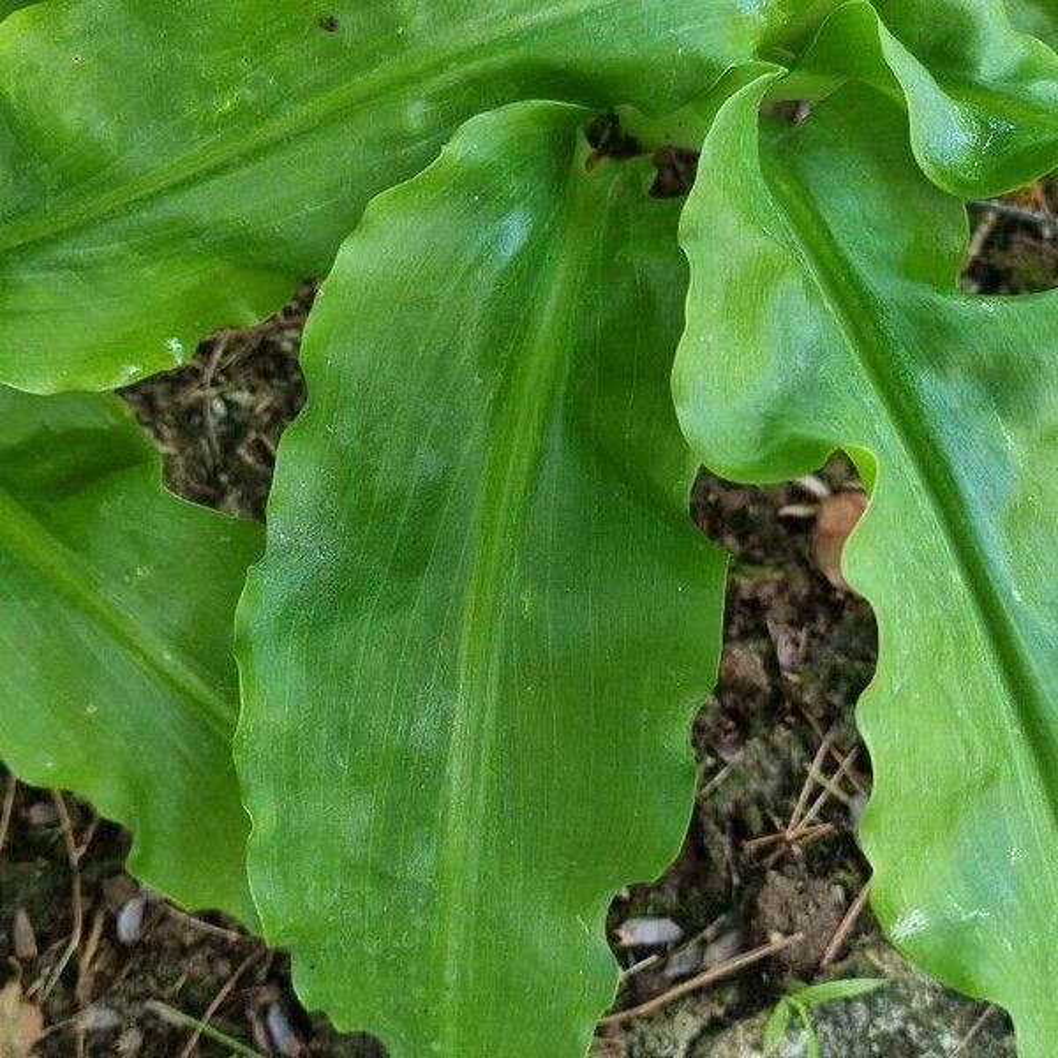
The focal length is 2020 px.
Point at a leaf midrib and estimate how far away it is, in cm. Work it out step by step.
Pixel: (496, 561)
Opposite edges: (447, 1048), (573, 166)
Apparent size = sqrt((573 - 447)**2 + (1048 - 166)**2) = 891 px
Real size ~ 19.6 cm
Depth = focal length * real size / apparent size = 2020 * 19.6 / 891 = 44.4 cm
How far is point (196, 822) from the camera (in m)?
0.48
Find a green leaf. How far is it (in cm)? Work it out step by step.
Pixel: (836, 990)
Opposite edges: (792, 997), (887, 983)
Apparent size = sqrt((887 - 792)**2 + (997 - 983)**2) = 96 px
Real size ~ 2.5 cm
Depth = focal length * real size / apparent size = 2020 * 2.5 / 96 = 52.6 cm
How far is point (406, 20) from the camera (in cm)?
43.6
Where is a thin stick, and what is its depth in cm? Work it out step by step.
Pixel: (73, 893)
Opposite edges: (43, 1002), (60, 794)
Apparent size = sqrt((60 - 43)**2 + (1002 - 794)**2) = 209 px
Real size ~ 5.6 cm
Depth = focal length * real size / apparent size = 2020 * 5.6 / 209 = 54.1 cm
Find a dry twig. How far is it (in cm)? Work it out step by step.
Pixel: (704, 979)
Opposite edges: (600, 1023), (801, 935)
Apparent size = sqrt((801 - 600)**2 + (1023 - 935)**2) = 219 px
Real size ~ 5.9 cm
Depth = focal length * real size / apparent size = 2020 * 5.9 / 219 = 54.4 cm
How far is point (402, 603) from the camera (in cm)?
44.6
